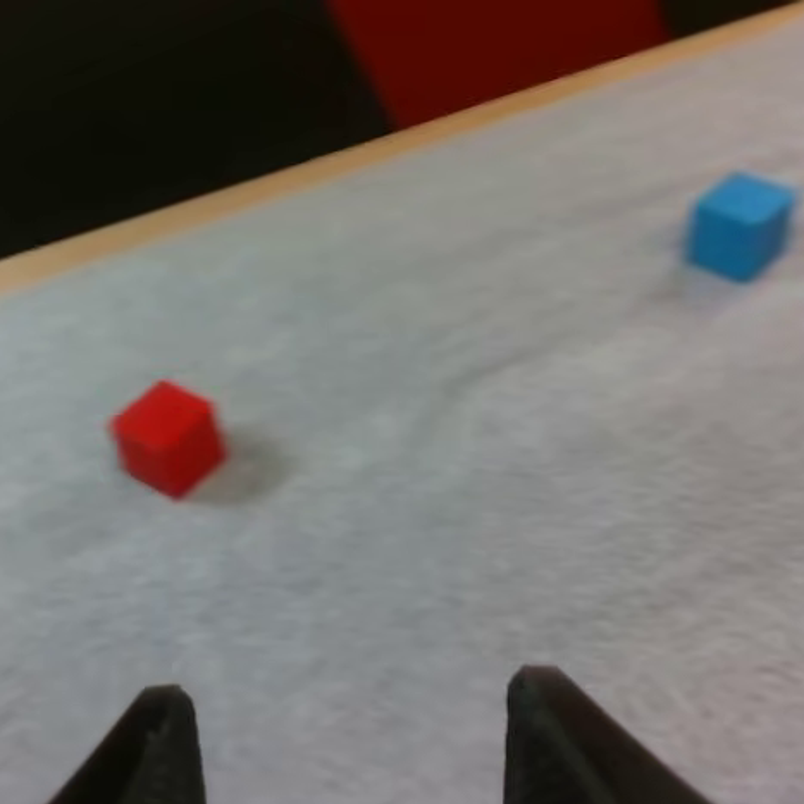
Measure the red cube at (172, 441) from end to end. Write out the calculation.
True span ≈ 5.0 cm
Edge pixels: (137, 402), (204, 476)
Apparent span = sqrt((204 - 137)^2 + (476 - 402)^2) = 100 px
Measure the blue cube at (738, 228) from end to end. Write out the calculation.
True span ≈ 5.3 cm
Edge pixels: (724, 275), (755, 176)
Apparent span = sqrt((755 - 724)^2 + (275 - 176)^2) = 104 px
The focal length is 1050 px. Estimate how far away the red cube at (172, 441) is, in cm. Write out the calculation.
Distance = focal length * true span / apparent span = 1050 * 5.0 / 100 = 52.5 cm
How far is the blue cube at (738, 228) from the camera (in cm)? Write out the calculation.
Distance = focal length * true span / apparent span = 1050 * 5.3 / 104 = 53.5 cm
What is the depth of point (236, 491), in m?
0.523
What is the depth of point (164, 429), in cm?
51.0
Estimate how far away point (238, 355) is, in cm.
59.9
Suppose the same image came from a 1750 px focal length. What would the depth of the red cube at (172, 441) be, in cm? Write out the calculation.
Distance = focal length * true span / apparent span = 1750 * 5.0 / 100 = 87.5 cm
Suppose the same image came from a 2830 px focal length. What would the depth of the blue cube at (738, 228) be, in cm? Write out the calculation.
Distance = focal length * true span / apparent span = 2830 * 5.3 / 104 = 144.2 cm
